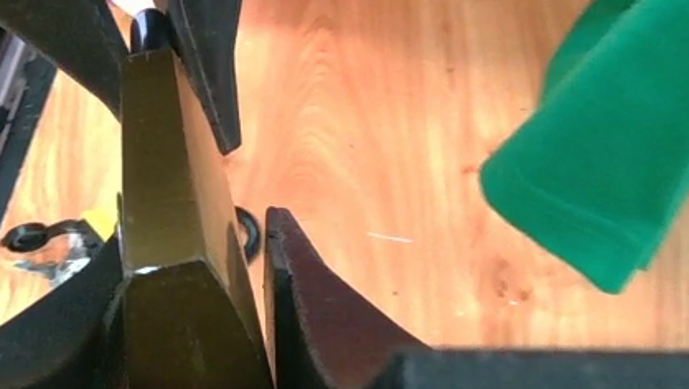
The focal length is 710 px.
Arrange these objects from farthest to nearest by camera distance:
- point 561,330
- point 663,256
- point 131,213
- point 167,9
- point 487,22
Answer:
point 487,22 → point 663,256 → point 561,330 → point 167,9 → point 131,213

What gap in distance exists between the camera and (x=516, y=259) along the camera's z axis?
0.389 metres

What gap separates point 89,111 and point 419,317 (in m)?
0.227

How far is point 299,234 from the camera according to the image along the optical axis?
12.4cm

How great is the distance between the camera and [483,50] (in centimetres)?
46.9

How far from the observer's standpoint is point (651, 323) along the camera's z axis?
378mm

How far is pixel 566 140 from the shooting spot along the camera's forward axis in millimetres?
227

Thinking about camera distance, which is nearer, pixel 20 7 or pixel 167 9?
pixel 20 7

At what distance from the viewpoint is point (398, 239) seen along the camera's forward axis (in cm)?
38.9

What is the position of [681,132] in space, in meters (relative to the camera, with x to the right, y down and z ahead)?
(0.088, -0.017, 0.200)

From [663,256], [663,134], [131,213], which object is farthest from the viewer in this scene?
[663,256]

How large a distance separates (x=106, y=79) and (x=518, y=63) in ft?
1.232

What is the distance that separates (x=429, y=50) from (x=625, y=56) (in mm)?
273

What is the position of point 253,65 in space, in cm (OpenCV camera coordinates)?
(-5.9, -8.3, 44.8)

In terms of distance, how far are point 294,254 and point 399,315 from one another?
0.850 ft

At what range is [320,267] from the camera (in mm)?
109

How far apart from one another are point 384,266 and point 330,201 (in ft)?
0.154

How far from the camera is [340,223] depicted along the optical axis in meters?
0.392

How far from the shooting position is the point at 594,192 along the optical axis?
227 mm

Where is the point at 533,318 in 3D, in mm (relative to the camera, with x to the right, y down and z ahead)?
(91, 61, 373)

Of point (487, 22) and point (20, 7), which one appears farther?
point (487, 22)

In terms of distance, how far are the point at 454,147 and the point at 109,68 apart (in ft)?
1.044

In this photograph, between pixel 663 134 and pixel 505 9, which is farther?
pixel 505 9
